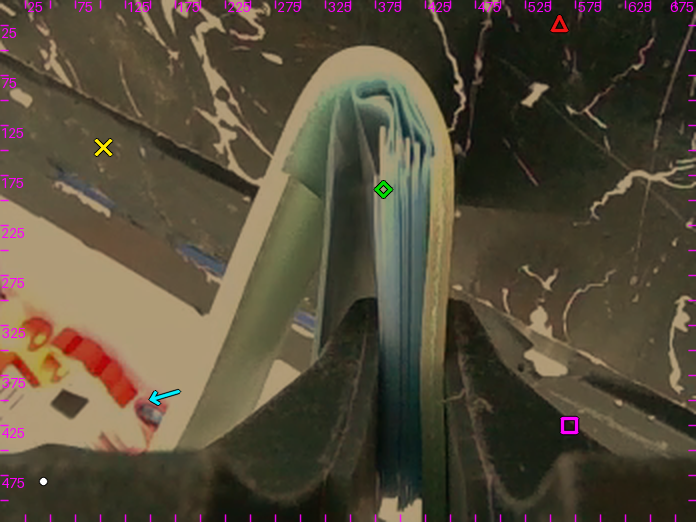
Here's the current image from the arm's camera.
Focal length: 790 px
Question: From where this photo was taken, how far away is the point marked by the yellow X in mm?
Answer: 329 millimetres

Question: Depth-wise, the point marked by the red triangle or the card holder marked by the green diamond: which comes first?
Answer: the card holder marked by the green diamond

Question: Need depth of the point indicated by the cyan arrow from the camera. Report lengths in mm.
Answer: 628 millimetres

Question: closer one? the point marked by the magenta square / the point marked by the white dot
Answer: the point marked by the white dot

